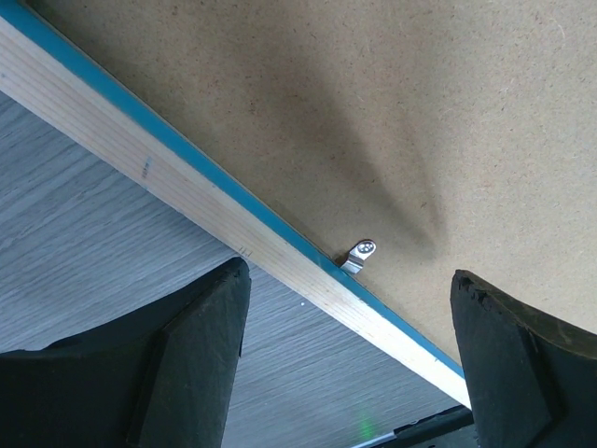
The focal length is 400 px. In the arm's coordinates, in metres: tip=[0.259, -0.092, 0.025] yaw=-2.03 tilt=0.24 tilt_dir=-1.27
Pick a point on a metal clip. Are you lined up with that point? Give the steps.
Metal clip: at (360, 254)
Spot straight below the gripper: (345, 246)
Gap right in the picture ≈ 0.006 m
Gap up in the picture ≈ -0.005 m
Picture right, in the arm's axes = (cos(yaw), sin(yaw)) = (cos(-2.03), sin(-2.03)) = (-0.443, -0.896)
Picture up, in the arm's axes = (-sin(yaw), cos(yaw)) = (0.896, -0.443)
Move = gap right * picture right + gap up * picture up = 0.006 * (-0.443, -0.896) + (-0.005) * (0.896, -0.443) = (-0.007, -0.003) m
New position = tip + move = (0.259, -0.092) + (-0.007, -0.003) = (0.252, -0.095) m
Length of the move = sqrt((-0.007)^2 + (-0.003)^2) = 0.008 m
Lined up (within 0.02 m)? 0.008 < 0.02, so yes
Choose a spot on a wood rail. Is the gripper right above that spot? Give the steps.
Wood rail: at (198, 192)
Spot straight below the gripper: (345, 246)
Gap right in the picture ≈ -0.045 m
Gap up in the picture ≈ 0.040 m
Picture right, in the arm's axes = (cos(yaw), sin(yaw)) = (cos(-2.03), sin(-2.03)) = (-0.443, -0.896)
Picture up, in the arm's axes = (-sin(yaw), cos(yaw)) = (0.896, -0.443)
Move = gap right * picture right + gap up * picture up = -0.045 * (-0.443, -0.896) + 0.040 * (0.896, -0.443) = (0.056, 0.023) m
New position = tip + move = (0.259, -0.092) + (0.056, 0.023) = (0.315, -0.069) m
Length of the move = sqrt(0.056^2 + 0.023^2) = 0.061 m
Lined up (within 0.02 m)? 0.061 >= 0.02, so no
